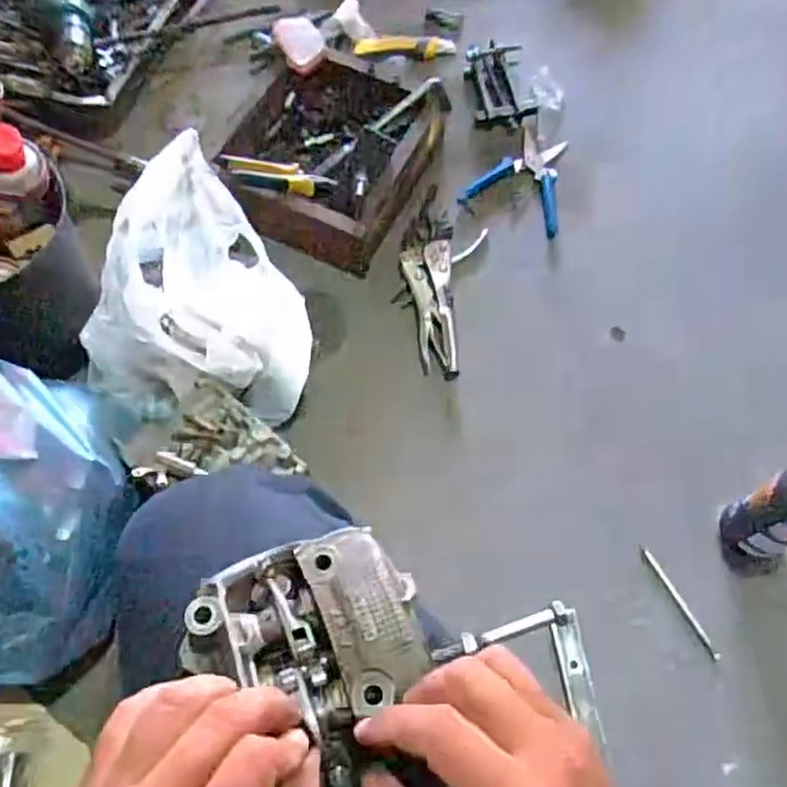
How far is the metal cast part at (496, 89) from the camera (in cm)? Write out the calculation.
Edges: (489, 40), (515, 126)
Physical span across the line of sight ≈ 12.1 cm
Span in pixels = √((515 − 489)² + (126 − 40)²) = 90 px
Focal length ≈ 740 px
Depth = focal length × physical span ÷ span in pixels = 740 × 12.1 ÷ 90 = 99.5 cm
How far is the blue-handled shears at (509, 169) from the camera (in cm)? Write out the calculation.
Edges: (459, 196), (556, 235)
Physical span across the line of sight ≈ 13.7 cm
Span in pixels = √((556 − 459)² + (235 − 196)²) = 105 px
Depth = focal length × physical span ÷ span in pixels = 740 × 13.7 ÷ 105 = 96.6 cm
